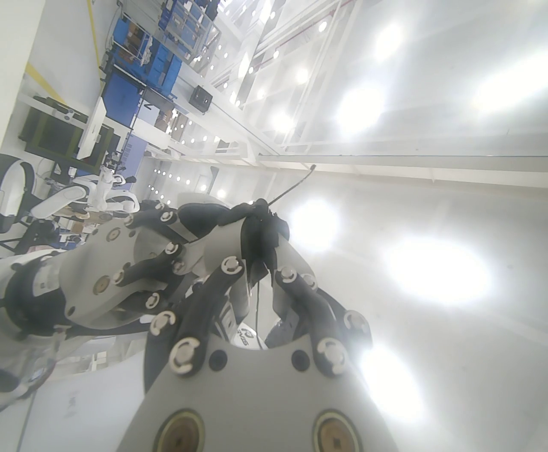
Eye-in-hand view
camera to pixel [467, 129] distance pls
1.88 meters
Is the gap between the camera and pixel [195, 147] smaller than 3.5 meters? (yes/no)
no
Could you tell me how far apart pixel [446, 73] and pixel [195, 147] really are?
5.73 meters
Find how much deeper pixel [345, 139] is than pixel [42, 297] in this image.
2.75 meters
Has pixel [403, 223] got more than 3 meters of space between it and the camera? (yes/no)
no
So how far away from us is pixel [446, 73] in this picture?
2.31 meters
Distance of pixel [470, 188] from the lens?
1.81 meters
